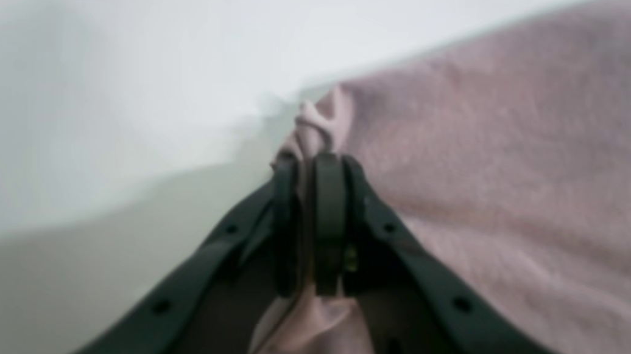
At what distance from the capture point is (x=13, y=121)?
0.13 m

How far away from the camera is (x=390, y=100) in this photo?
0.12m

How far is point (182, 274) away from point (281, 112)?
0.07m

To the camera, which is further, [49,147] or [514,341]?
[49,147]

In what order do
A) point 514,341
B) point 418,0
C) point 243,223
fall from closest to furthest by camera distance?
point 514,341 < point 243,223 < point 418,0

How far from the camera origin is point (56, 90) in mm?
132

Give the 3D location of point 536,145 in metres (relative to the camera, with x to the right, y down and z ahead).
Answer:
(0.082, -0.012, 0.122)

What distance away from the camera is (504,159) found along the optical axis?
12.1cm

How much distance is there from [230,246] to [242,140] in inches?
2.33

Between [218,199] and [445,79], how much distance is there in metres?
0.10

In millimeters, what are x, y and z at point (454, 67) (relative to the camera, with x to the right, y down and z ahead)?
(50, -39, 122)

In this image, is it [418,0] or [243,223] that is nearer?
[243,223]

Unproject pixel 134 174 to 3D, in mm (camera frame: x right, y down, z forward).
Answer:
(-71, -1, 130)

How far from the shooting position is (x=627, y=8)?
13.2 cm

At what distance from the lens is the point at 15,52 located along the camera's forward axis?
0.13 m

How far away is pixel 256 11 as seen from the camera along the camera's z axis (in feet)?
0.41

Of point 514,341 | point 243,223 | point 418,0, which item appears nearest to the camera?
point 514,341

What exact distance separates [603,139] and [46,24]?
21.8 centimetres

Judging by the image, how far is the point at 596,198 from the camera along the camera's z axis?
12.0 cm

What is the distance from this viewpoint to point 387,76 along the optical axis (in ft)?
0.40

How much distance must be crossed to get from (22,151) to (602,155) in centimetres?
22.5

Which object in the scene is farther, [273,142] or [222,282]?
[273,142]

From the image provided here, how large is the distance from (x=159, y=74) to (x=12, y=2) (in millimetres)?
67
